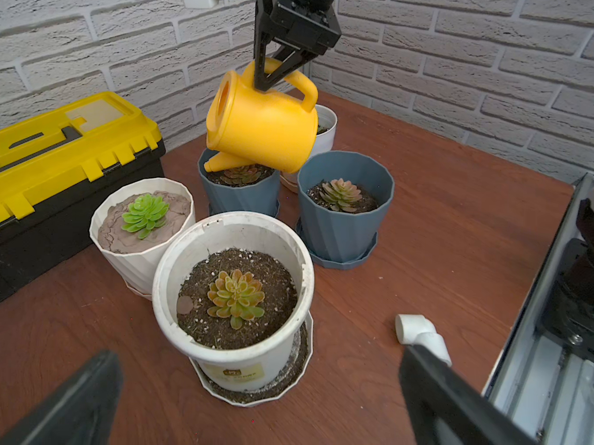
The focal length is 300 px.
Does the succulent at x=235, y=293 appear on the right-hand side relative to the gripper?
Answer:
no
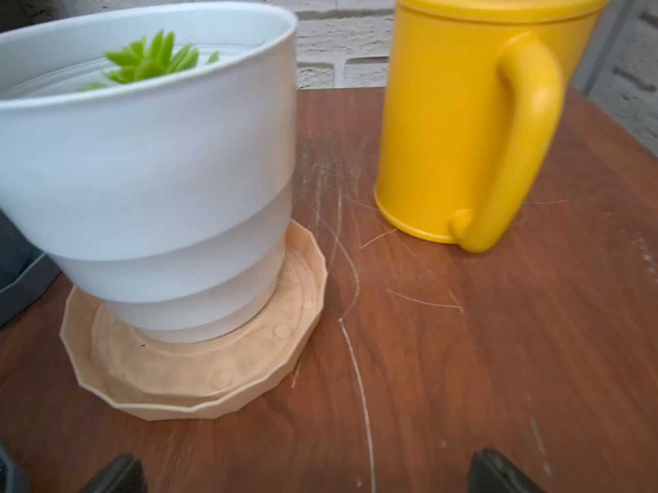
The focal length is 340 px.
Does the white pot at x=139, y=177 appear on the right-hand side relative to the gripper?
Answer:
no
